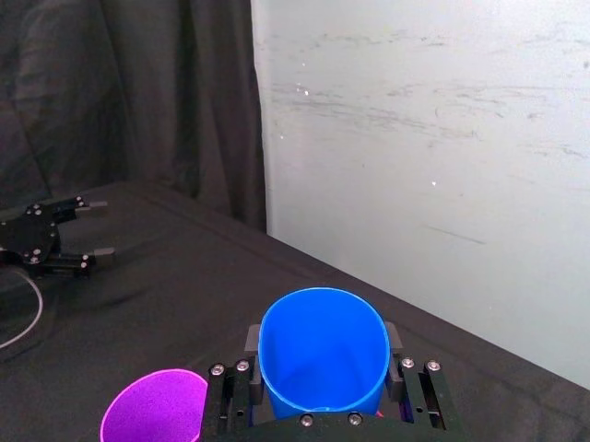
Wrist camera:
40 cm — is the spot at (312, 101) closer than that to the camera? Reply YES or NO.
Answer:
NO
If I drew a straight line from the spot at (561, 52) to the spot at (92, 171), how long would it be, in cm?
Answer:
about 85.9 cm
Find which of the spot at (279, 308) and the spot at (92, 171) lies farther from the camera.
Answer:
the spot at (92, 171)
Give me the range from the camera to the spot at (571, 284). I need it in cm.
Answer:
about 55.8 cm
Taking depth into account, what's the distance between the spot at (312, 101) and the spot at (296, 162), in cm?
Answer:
about 15.9 cm
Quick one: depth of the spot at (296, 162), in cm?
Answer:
about 90.1 cm
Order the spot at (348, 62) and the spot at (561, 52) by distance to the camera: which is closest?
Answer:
the spot at (561, 52)
